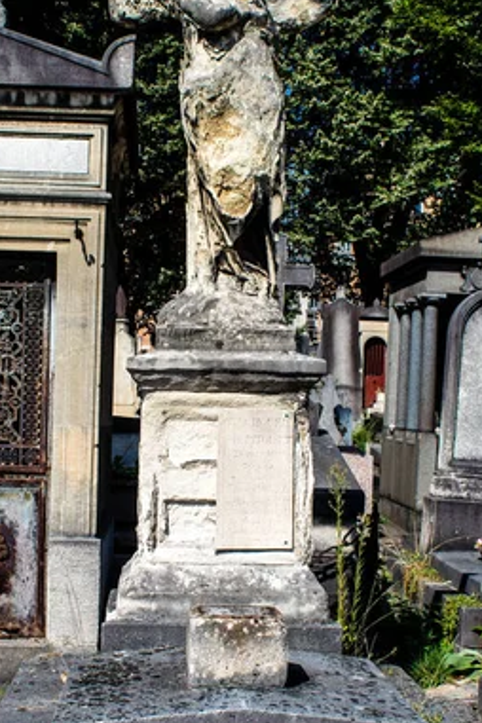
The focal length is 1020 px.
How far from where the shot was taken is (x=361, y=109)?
20095 mm

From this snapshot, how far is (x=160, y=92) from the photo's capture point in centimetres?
1790

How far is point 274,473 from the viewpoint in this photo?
14.4 ft

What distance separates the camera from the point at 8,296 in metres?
6.16

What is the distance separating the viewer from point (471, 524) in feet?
29.4

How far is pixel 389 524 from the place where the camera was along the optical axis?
1106 centimetres

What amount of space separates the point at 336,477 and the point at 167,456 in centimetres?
120

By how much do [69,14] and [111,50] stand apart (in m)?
8.87

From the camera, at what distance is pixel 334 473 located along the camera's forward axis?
518 cm

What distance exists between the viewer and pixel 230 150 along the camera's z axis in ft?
15.1

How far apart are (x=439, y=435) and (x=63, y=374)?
5311mm

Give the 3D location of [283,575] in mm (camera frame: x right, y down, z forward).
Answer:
(183, 918, 4339)

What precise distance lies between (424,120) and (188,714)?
64.3 ft

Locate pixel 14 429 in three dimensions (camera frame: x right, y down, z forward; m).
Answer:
(-1.36, 0.41, 6.10)

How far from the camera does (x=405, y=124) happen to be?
66.0 ft

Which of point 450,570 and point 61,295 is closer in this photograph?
point 61,295

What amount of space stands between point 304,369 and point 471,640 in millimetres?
2784

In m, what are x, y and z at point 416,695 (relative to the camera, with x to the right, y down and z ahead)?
(0.73, 1.39, 4.20)

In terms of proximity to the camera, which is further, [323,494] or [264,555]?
[323,494]

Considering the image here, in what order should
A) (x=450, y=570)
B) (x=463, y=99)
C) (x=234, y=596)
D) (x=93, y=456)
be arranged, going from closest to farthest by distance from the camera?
(x=234, y=596) → (x=93, y=456) → (x=450, y=570) → (x=463, y=99)

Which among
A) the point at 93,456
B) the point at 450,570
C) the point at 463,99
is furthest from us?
the point at 463,99

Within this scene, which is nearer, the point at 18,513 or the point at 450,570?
the point at 18,513

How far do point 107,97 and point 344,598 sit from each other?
3.24 metres
